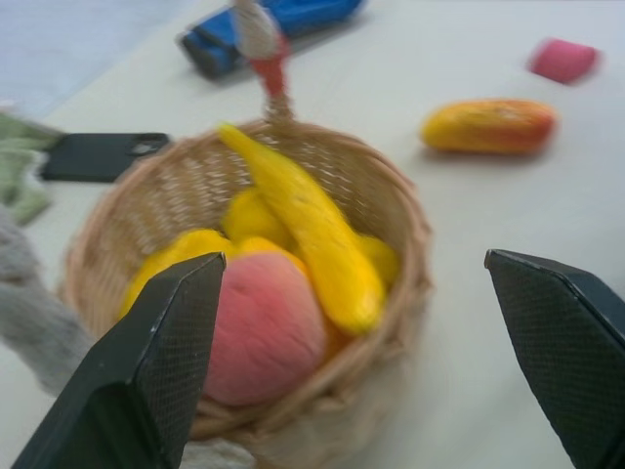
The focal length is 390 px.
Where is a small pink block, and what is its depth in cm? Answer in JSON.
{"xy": [562, 61], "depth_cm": 43.6}
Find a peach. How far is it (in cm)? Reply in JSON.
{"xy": [263, 329], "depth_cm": 15.8}
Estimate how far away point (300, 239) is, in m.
0.238
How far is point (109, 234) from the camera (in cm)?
25.0
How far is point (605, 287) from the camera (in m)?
0.071
